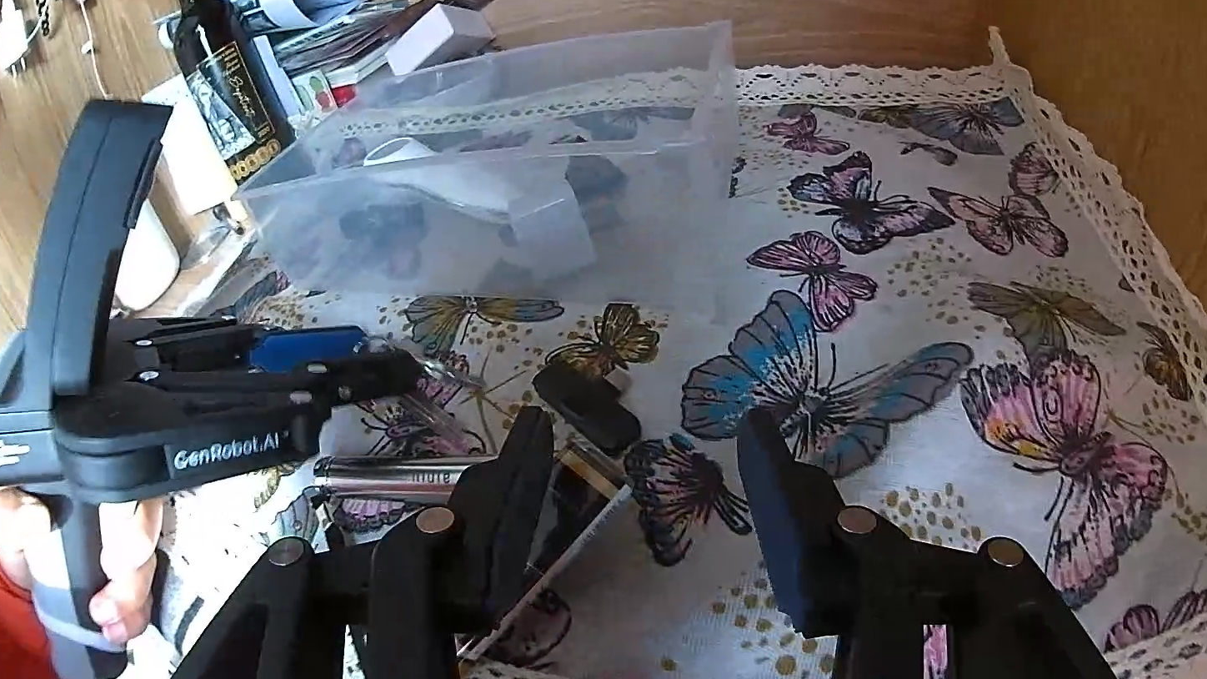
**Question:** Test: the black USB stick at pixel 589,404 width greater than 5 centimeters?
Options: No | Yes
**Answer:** No

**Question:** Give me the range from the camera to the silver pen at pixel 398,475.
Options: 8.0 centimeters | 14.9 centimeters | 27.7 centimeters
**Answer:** 14.9 centimeters

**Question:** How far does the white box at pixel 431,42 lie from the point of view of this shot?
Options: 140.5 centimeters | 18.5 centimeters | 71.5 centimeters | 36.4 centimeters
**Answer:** 36.4 centimeters

